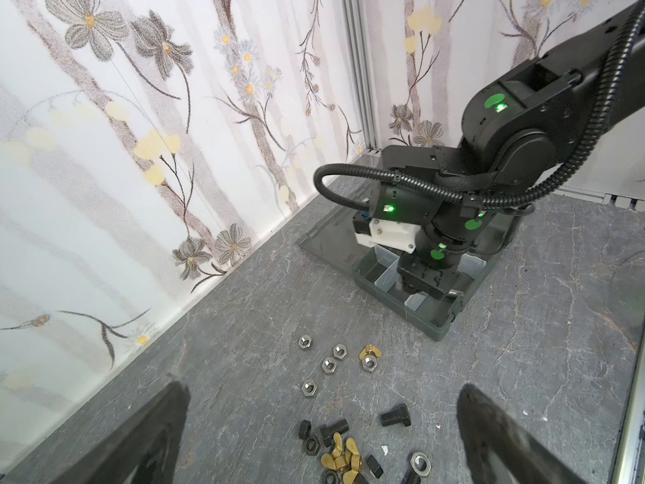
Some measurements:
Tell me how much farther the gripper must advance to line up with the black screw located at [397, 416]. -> Around 17.1 centimeters
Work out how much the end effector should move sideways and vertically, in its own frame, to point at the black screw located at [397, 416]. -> Right 10.9 centimeters, down 29.1 centimeters
